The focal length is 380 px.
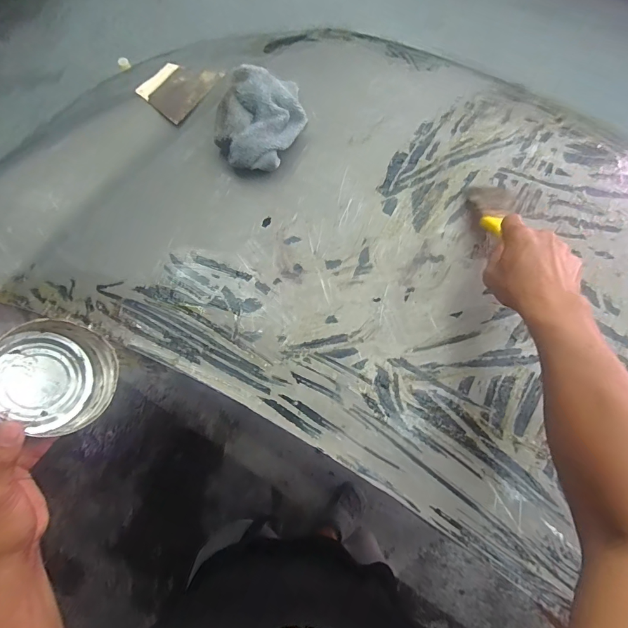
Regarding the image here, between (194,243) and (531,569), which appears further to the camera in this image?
(194,243)

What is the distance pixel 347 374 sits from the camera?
483 millimetres

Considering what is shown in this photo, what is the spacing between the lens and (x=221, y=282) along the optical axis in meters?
0.524

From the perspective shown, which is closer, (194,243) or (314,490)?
(194,243)

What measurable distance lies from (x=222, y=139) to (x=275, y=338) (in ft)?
0.963

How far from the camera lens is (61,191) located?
573 millimetres

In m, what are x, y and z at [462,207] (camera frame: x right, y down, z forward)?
(0.219, -0.156, 0.555)

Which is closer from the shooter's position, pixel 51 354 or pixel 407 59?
pixel 51 354

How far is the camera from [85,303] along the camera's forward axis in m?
0.516

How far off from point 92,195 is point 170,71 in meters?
0.266

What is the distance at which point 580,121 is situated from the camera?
64.5 centimetres

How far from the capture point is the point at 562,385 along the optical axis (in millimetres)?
337

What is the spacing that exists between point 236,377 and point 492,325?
1.129 feet

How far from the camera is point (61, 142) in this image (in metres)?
0.601

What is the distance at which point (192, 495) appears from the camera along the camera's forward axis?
129.7cm

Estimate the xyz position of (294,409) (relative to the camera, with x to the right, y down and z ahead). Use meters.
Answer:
(-0.025, 0.120, 0.474)

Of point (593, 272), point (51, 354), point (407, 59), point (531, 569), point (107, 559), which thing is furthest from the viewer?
point (107, 559)

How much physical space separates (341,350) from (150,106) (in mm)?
507

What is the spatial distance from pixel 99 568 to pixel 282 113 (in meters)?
1.430

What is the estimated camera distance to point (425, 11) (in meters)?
1.919

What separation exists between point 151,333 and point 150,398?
0.974m

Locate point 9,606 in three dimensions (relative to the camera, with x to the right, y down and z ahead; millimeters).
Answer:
(-245, 235, 304)

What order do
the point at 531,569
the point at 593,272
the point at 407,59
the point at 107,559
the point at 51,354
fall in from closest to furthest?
the point at 51,354 → the point at 531,569 → the point at 593,272 → the point at 407,59 → the point at 107,559
